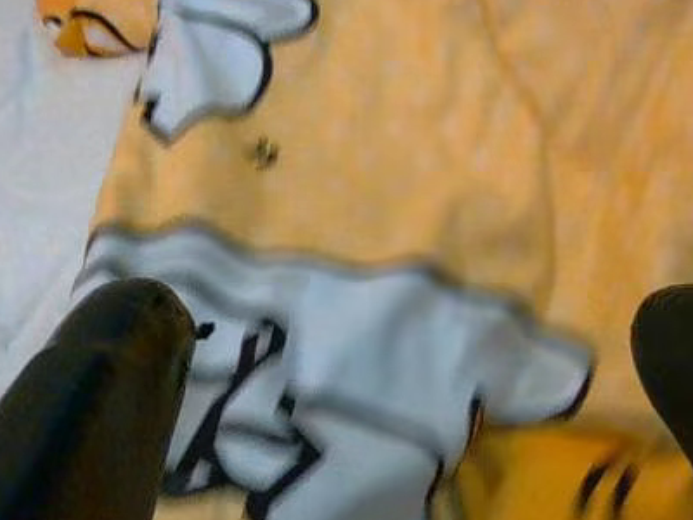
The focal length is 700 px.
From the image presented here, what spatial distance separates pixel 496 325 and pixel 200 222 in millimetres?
138

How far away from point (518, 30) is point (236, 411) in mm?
247

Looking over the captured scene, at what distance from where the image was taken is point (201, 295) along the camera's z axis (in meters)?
0.287

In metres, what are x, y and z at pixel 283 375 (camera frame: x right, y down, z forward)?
(-0.024, 0.043, 0.265)

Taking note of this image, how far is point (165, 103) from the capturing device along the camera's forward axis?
0.364m

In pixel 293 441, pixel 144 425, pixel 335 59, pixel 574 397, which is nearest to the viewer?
pixel 144 425

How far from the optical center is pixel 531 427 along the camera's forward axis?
0.300 m

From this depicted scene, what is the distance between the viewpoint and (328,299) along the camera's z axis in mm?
294

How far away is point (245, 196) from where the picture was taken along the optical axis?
33.0cm

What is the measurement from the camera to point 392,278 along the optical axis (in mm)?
304

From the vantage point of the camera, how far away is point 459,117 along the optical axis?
13.89 inches

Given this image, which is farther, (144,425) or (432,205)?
(432,205)

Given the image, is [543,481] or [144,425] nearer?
[144,425]

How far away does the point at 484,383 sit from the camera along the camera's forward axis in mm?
296

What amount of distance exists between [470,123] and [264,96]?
0.366ft

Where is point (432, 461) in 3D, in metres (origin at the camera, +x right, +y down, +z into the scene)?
(0.033, 0.077, 0.267)

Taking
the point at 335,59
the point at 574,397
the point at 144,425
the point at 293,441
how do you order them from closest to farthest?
1. the point at 144,425
2. the point at 293,441
3. the point at 574,397
4. the point at 335,59

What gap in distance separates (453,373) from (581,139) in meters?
0.135

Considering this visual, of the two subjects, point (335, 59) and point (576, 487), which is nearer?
point (576, 487)

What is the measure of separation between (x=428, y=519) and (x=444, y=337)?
7.2 cm

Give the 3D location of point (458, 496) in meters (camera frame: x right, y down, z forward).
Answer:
(0.045, 0.095, 0.281)

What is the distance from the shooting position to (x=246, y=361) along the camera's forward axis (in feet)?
0.876

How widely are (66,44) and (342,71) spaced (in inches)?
11.53
